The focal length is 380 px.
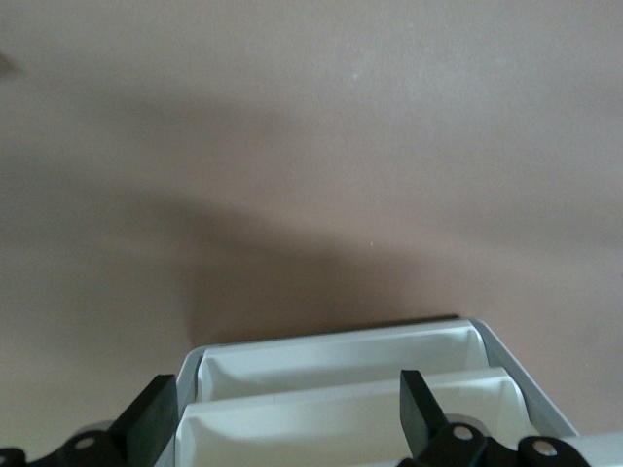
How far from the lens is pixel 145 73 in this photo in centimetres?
26.3

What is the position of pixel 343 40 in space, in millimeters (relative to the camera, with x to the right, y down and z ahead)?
(20, -140, 266)

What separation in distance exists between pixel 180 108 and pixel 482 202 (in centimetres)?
25.5

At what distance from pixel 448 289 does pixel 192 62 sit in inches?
11.32

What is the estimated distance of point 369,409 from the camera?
28.6cm

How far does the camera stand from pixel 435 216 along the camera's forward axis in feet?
1.066

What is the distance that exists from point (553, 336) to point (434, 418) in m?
0.348

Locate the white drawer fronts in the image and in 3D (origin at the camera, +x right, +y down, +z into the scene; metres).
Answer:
(342, 408), at (0.021, 0.129, 0.284)

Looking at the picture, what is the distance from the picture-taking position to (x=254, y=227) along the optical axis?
31.5cm

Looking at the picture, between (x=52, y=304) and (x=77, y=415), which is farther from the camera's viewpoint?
(x=77, y=415)

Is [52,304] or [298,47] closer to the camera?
[298,47]

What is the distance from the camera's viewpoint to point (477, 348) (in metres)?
0.335

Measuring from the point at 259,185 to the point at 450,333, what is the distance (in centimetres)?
21.7

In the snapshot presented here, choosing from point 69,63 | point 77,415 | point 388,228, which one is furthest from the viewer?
point 77,415

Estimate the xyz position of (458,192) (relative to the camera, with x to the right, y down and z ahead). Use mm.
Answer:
(122, -39, 318)

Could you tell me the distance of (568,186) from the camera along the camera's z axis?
324 millimetres

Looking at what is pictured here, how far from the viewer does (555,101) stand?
0.295 m

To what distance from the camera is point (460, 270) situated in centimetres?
34.8
